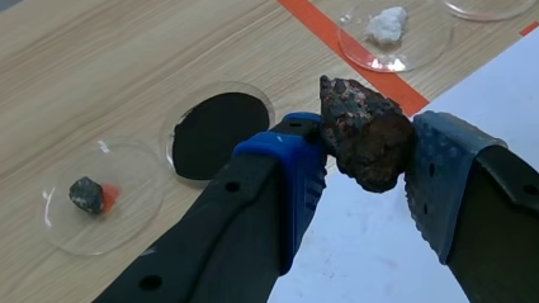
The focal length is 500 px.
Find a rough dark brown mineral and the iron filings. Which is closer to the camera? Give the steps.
Rough dark brown mineral: at (363, 131), depth ≈ 13.4 cm
Iron filings: at (218, 131), depth ≈ 37.5 cm
Comparison: 13.4 < 37.5
Closer: rough dark brown mineral
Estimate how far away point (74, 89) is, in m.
0.432
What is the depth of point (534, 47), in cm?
37.6
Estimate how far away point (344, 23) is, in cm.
42.4
